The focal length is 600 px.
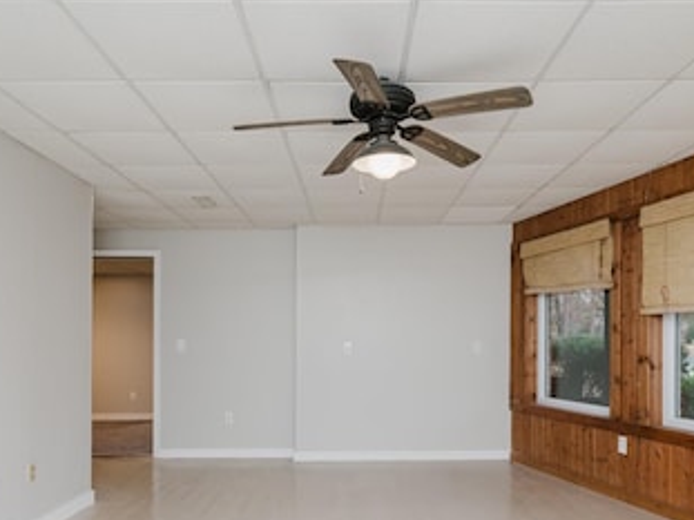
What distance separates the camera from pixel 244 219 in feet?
19.9

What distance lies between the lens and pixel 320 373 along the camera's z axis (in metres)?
6.19

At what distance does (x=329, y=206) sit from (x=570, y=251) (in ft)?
7.05

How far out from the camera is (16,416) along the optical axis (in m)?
3.63

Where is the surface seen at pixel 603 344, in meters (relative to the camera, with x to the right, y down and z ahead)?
(2.21, 0.75, 5.09)

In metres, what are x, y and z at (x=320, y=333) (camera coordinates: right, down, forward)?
(-0.27, 0.79, 6.24)

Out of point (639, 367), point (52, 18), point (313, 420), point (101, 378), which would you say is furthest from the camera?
point (101, 378)

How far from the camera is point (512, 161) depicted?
4131 mm

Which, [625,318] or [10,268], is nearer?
[10,268]

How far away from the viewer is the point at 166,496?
15.4ft

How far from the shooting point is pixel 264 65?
9.00 ft

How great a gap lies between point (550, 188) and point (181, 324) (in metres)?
3.95

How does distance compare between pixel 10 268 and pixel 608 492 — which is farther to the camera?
pixel 608 492

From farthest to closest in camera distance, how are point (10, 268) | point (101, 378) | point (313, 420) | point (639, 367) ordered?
point (101, 378) > point (313, 420) > point (639, 367) > point (10, 268)

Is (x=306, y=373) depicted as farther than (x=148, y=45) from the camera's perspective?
Yes

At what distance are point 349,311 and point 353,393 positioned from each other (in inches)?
33.8

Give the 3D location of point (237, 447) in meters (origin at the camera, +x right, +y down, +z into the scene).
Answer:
(-1.17, 2.04, 6.32)

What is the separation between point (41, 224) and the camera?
4022 millimetres

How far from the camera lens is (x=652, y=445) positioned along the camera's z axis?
4.20m

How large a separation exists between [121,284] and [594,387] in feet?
23.0

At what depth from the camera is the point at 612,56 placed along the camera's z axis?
266 centimetres

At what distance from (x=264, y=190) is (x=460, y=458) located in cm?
335

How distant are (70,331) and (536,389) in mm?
4237
